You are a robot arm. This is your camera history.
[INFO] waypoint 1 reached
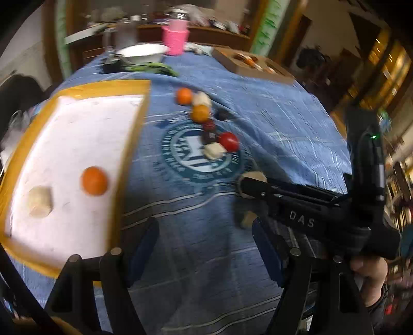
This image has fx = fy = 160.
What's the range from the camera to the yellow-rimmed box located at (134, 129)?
185 millimetres
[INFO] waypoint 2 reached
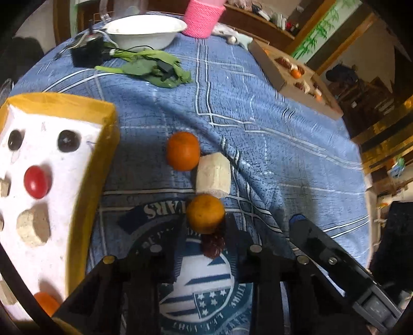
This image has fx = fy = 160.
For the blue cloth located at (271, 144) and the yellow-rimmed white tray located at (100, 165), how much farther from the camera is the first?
93 millimetres
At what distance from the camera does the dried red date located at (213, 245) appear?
125 millimetres
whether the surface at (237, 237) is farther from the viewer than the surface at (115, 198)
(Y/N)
N
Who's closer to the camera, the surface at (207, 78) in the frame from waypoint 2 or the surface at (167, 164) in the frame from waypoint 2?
the surface at (167, 164) in the frame from waypoint 2
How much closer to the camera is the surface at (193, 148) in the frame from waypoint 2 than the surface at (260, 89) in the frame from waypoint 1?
254 millimetres
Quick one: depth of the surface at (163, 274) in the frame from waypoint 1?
134 millimetres
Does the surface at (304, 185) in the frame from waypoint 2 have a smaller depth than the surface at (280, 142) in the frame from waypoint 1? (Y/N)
Y
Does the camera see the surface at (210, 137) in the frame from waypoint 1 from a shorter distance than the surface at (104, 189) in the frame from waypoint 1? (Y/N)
N
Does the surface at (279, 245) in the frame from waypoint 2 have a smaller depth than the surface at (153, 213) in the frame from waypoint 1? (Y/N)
Y
